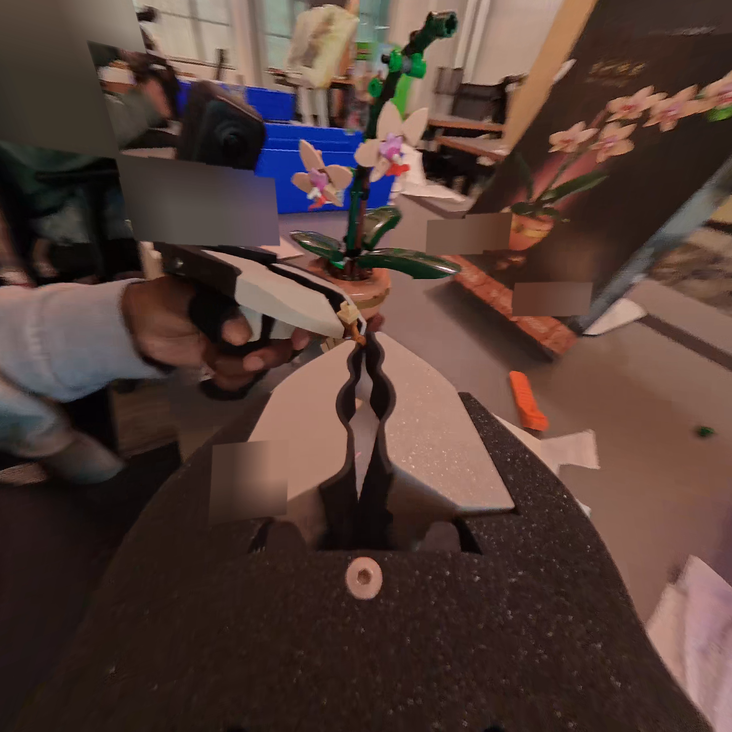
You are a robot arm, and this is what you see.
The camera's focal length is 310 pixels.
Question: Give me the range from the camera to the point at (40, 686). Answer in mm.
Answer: 166 mm.

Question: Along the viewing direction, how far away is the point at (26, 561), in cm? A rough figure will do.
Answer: 19 cm.

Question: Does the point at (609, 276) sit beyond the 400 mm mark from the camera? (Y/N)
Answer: N.

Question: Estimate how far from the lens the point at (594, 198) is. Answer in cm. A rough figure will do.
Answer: 29 cm.

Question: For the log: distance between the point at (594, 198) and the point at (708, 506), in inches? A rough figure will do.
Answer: 11 in.

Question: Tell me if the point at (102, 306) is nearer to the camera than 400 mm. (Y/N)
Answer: Y.

